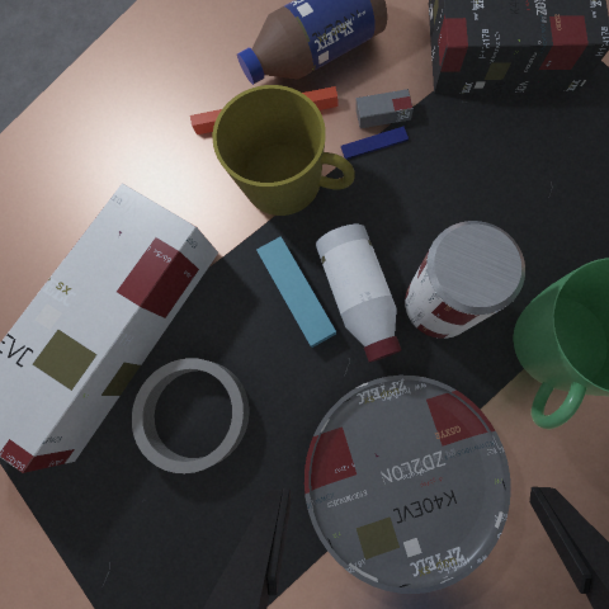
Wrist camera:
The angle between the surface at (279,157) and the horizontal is 0°.
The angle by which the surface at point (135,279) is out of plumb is 90°.
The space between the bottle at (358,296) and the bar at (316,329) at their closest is 1.0 cm.
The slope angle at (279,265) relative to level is 0°.
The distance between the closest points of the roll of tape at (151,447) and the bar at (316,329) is 7.1 cm.
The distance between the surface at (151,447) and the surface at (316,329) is 16.8 cm.
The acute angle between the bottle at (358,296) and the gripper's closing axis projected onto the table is 71°.
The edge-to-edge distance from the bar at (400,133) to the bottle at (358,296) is 8.6 cm.
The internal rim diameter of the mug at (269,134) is 8.8 cm.
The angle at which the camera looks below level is 77°.
